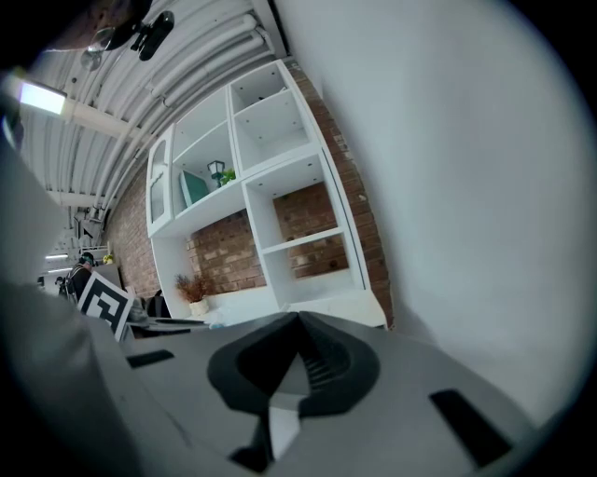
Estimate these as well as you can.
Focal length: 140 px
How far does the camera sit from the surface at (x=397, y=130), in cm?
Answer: 26.4 centimetres
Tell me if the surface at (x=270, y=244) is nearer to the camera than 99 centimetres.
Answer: yes
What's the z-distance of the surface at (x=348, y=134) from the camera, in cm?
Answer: 58.5 centimetres
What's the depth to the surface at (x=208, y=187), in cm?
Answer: 73.3 centimetres
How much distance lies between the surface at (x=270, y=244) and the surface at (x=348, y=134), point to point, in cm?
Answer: 64.9 centimetres
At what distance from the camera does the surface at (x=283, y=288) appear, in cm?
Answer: 49.3 centimetres
